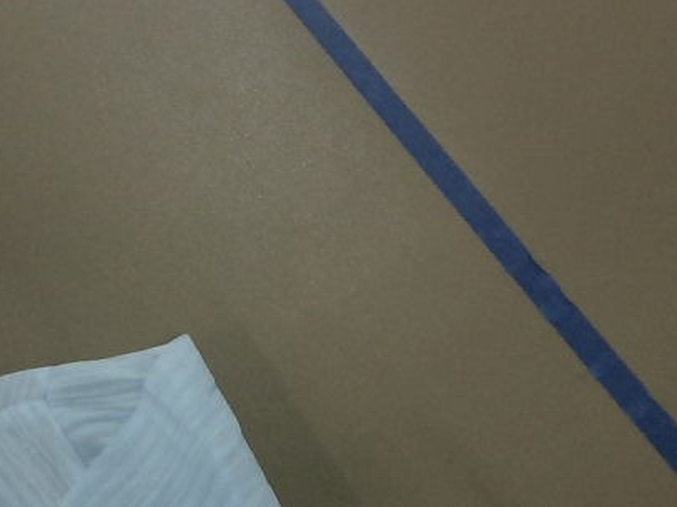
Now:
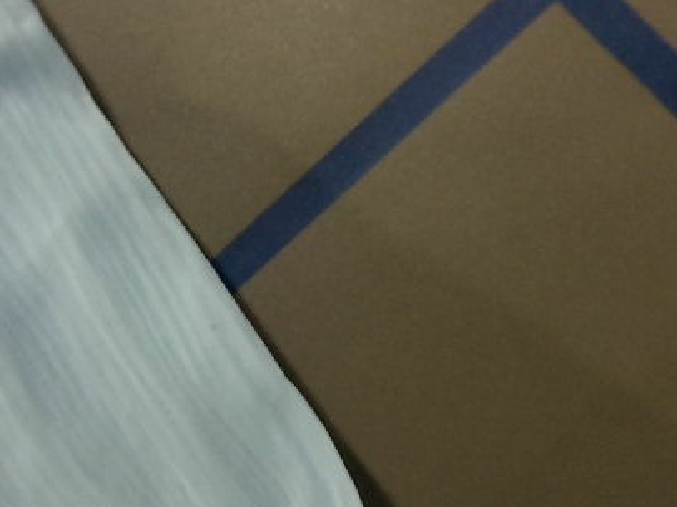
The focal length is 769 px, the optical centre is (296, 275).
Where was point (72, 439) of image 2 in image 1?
out of view
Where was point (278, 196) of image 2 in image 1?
out of view
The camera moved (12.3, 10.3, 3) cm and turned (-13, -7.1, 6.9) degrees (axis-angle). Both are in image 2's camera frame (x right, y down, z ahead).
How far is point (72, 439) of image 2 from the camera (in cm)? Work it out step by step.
Match in image 1: out of view, so can't triangulate
Depth ≈ 19.1 cm
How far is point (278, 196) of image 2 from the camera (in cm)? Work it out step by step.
Match in image 1: out of view, so can't triangulate
Depth ≈ 18.6 cm
